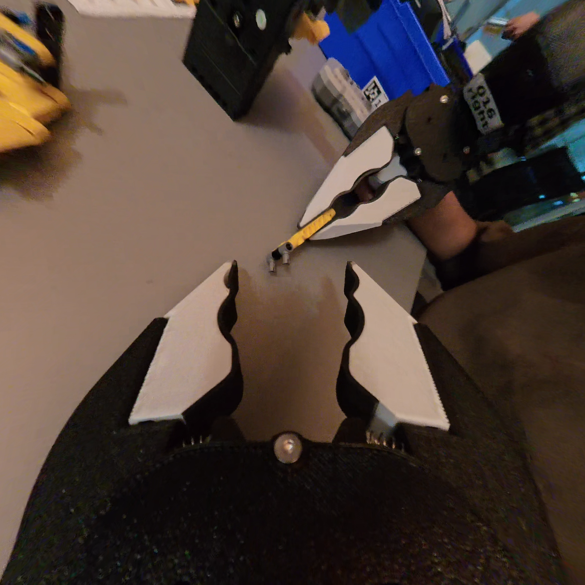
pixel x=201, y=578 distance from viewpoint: 4 centimeters
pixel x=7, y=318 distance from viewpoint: 10 centimeters
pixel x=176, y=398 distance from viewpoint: 7 centimeters
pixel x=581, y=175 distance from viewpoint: 150 centimeters
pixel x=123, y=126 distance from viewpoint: 16 centimeters
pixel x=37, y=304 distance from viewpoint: 11 centimeters
